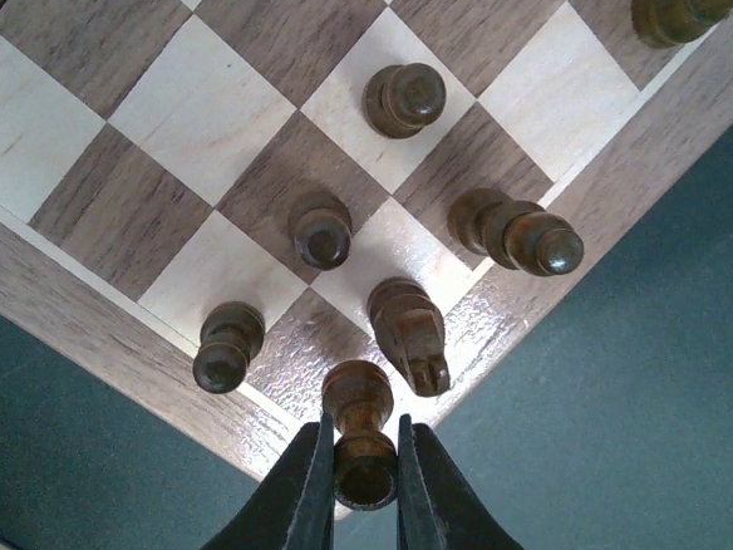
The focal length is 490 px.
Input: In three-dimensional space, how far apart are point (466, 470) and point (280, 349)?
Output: 0.089 metres.
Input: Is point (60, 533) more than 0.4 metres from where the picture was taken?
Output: Nope.
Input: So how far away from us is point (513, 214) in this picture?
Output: 0.098 metres.
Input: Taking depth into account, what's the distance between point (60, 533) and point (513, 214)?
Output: 0.175 metres.
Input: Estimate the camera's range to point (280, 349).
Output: 0.128 metres.
